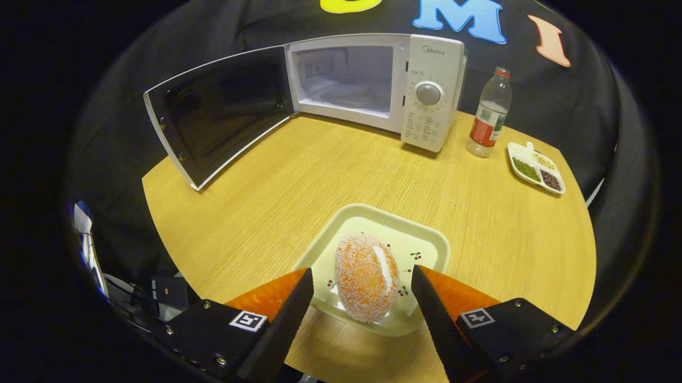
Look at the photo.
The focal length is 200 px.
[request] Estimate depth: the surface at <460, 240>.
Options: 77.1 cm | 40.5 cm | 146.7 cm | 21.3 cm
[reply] 21.3 cm
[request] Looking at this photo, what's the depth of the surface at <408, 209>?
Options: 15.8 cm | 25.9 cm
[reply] 25.9 cm
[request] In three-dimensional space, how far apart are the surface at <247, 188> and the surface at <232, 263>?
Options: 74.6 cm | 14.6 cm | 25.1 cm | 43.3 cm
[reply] 14.6 cm
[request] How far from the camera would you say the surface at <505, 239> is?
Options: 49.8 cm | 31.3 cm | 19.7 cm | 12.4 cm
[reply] 19.7 cm
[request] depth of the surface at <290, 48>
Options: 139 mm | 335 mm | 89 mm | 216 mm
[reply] 335 mm
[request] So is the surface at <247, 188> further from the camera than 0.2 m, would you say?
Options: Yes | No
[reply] Yes
